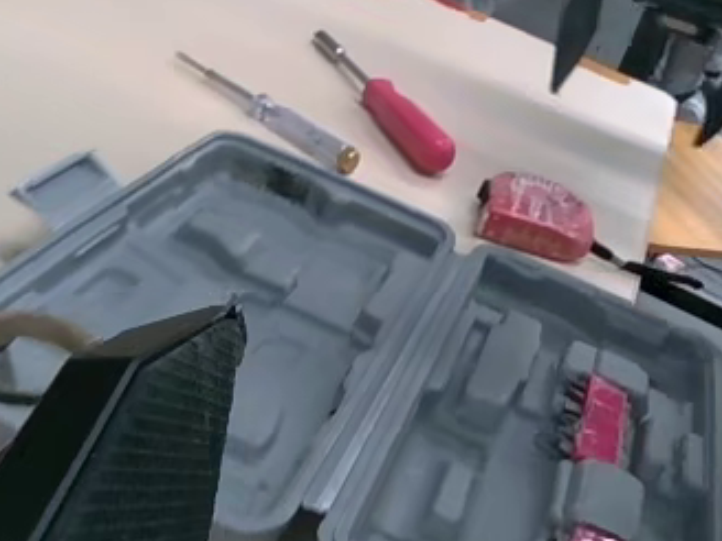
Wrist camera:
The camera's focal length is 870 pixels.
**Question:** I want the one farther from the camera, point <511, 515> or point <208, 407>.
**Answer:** point <511, 515>

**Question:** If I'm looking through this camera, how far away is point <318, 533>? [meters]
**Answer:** 0.230 meters

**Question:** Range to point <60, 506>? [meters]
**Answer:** 0.065 meters

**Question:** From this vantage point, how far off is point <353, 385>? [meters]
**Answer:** 0.288 meters

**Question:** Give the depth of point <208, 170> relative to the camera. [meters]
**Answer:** 0.382 meters

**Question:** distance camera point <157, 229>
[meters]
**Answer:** 0.337 meters

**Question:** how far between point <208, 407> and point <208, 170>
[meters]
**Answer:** 0.299 meters

